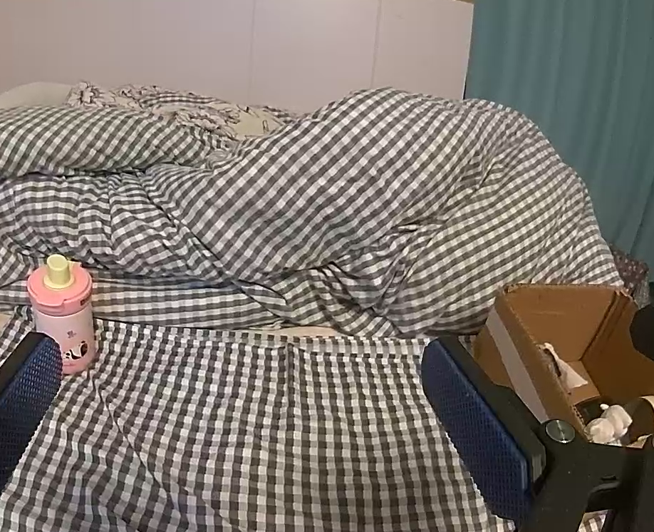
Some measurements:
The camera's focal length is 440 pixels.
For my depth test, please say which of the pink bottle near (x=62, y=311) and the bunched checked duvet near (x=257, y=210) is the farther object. the bunched checked duvet
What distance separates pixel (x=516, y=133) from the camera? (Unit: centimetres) 71.5 cm
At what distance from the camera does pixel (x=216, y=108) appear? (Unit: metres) 0.868 m
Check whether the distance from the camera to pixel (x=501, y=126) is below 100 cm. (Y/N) Y
